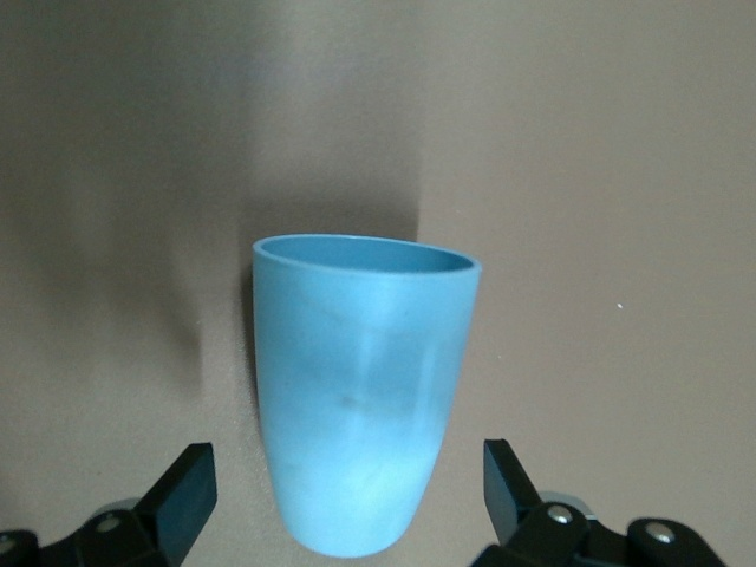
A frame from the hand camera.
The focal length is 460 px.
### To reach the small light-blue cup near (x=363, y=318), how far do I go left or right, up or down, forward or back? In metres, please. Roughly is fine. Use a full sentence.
In gripper coordinates, the offset from the fingertips to the small light-blue cup near (x=363, y=318) is 0.01 metres right, 0.05 metres up and 0.03 metres back.

